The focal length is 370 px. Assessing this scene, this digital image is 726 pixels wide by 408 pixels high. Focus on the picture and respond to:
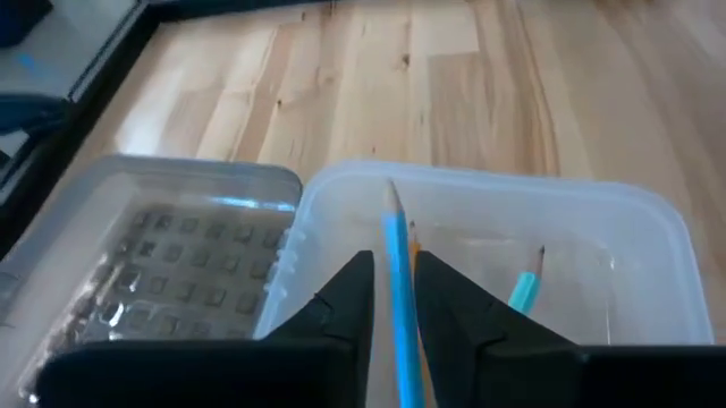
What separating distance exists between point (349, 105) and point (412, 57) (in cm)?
6.3

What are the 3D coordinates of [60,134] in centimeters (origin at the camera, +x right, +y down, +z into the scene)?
(-22.2, -5.3, 26.4)

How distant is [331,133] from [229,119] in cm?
8.2

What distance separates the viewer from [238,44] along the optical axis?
0.322 metres

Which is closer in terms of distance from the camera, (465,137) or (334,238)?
(334,238)

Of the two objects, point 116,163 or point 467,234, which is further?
point 116,163

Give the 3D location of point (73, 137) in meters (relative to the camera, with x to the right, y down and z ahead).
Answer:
(-0.217, -0.052, 0.269)

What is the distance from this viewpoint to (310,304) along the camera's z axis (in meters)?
0.072

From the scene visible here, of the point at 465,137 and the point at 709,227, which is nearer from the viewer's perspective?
the point at 709,227

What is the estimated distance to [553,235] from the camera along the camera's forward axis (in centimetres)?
16.5

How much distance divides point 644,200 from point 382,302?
0.104 metres

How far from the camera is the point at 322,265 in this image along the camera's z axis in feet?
0.560

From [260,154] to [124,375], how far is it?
21.2 cm

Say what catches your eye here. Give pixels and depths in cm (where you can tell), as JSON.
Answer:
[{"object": "blue pencil", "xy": [396, 261]}, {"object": "teal pencil", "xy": [525, 287]}, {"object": "supply box", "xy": [488, 215], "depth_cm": 16.8}]

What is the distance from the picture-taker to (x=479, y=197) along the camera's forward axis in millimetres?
163

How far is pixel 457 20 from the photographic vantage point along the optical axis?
280 millimetres

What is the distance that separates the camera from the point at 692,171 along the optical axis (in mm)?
172

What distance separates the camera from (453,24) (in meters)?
0.278
